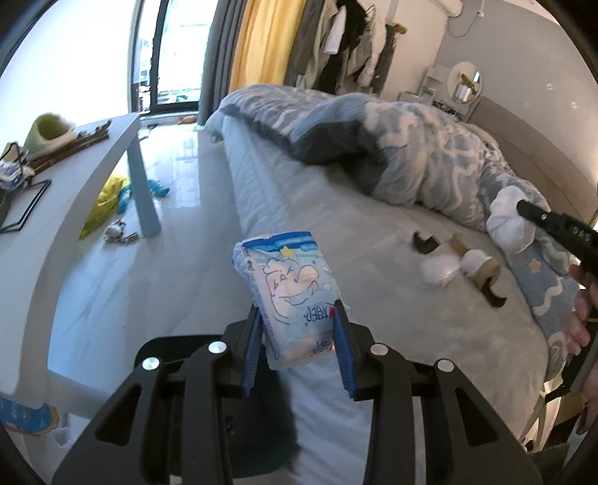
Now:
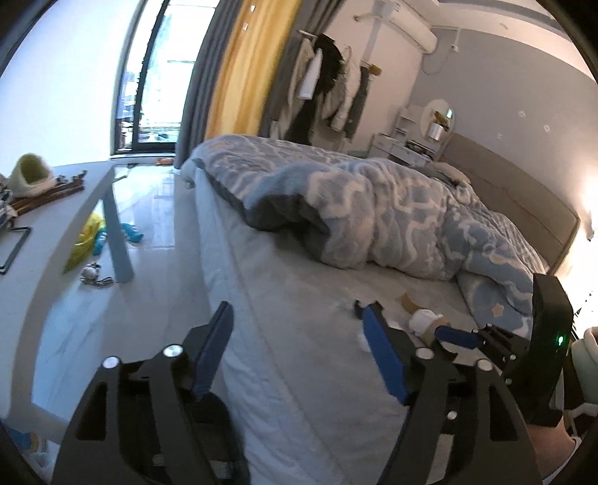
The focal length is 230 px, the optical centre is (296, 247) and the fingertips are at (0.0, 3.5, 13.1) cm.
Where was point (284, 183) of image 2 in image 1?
[338, 111]
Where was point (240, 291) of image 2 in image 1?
[291, 222]
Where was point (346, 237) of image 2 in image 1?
[403, 168]
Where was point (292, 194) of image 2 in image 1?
[349, 120]
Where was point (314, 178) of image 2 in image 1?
[370, 106]
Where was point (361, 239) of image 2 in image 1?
[417, 173]
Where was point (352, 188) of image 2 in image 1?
[406, 121]
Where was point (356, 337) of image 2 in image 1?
[418, 269]
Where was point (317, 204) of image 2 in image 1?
[376, 131]
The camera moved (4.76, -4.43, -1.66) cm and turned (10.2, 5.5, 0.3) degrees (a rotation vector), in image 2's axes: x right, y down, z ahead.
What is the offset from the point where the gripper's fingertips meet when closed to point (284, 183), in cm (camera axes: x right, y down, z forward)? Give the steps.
Same point in image 1: (338, 111)
Lens distortion: too large to triangulate
Depth ≈ 32.5 cm
Right of the camera ≈ -1.8 cm
Down from the camera ≈ -9.2 cm
From the fingertips = (right, down, depth) - fingertips = (-1.8, -9.2, 32.5) - (0.0, 3.5, 13.1) = (-1.8, -12.7, 19.4) cm
Between the fingers? no
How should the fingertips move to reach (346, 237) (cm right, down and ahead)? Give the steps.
Same point in image 1: (403, 168)
Lens distortion: too large to triangulate
Depth ≈ 33.5 cm
Right of the camera = (x - centre x) * depth / focal length = (346 - 296) * 33.5 / 230 = 7.3 cm
Down from the camera = (y - centre y) * depth / focal length = (237 - 247) * 33.5 / 230 = -1.5 cm
From the fingertips = (right, down, depth) - fingertips = (7.3, -1.5, 33.5) - (0.0, 3.5, 13.1) = (7.3, -5.0, 20.4) cm
Between the fingers? no
